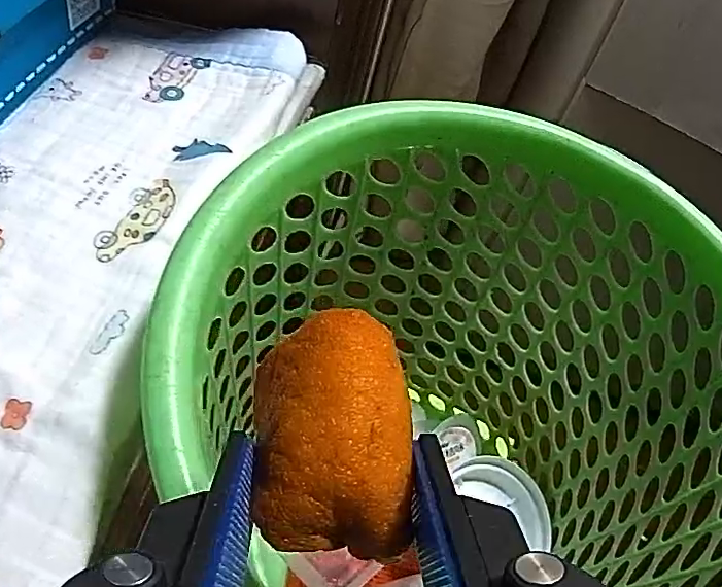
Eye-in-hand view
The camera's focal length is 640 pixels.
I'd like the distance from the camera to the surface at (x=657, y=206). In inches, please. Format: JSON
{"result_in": 10.9}
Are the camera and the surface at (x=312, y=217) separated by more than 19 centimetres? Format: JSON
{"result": true}
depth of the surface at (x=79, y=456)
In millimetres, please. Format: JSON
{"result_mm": 195}
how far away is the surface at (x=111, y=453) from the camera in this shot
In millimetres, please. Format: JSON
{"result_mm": 198}
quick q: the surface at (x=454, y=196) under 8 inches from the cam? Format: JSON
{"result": false}
